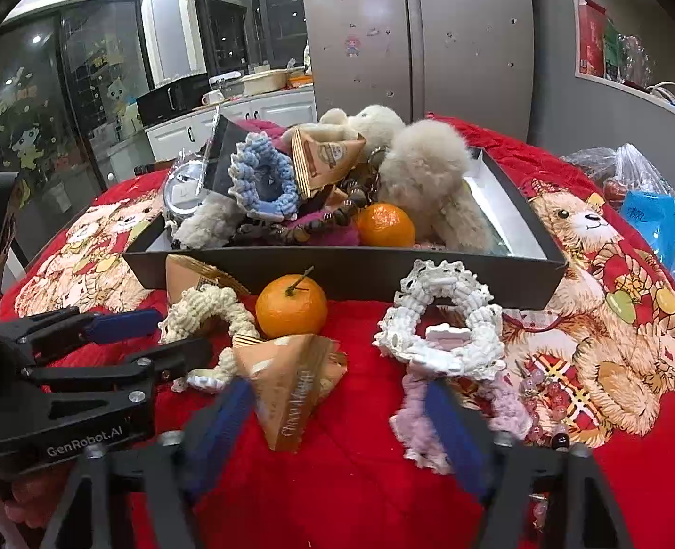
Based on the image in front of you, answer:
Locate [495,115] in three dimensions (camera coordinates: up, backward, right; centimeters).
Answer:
(65.6, -91.4, 62.8)

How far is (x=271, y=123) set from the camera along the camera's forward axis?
305 millimetres

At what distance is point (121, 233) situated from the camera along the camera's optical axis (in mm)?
302

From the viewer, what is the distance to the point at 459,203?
0.17 m

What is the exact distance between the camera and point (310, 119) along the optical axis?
1465mm

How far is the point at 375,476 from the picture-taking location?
0.10 meters

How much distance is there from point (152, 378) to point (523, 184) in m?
0.37

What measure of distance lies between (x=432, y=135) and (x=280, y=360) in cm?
15.7

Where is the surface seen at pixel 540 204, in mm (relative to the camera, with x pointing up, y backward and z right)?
(76, -234, 204)

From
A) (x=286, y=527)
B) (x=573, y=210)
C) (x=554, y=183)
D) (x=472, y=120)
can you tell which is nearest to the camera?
(x=286, y=527)

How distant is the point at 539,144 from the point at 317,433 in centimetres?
132.1

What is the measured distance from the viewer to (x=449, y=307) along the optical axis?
0.514 feet

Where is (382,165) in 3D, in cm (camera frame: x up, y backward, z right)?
(7.5, -18.6, 3.1)

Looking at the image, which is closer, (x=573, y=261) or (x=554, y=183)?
(x=573, y=261)

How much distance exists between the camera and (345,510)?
8.8 cm

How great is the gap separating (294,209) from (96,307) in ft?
0.67

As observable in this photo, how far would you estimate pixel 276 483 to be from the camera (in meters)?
0.10

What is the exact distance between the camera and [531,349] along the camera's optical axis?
0.439 feet

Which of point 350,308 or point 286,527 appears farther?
point 350,308

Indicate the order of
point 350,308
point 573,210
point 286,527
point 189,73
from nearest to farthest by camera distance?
point 286,527 → point 350,308 → point 573,210 → point 189,73

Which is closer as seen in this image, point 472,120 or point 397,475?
point 397,475

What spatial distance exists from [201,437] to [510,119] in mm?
1312

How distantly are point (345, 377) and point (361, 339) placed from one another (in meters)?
0.03
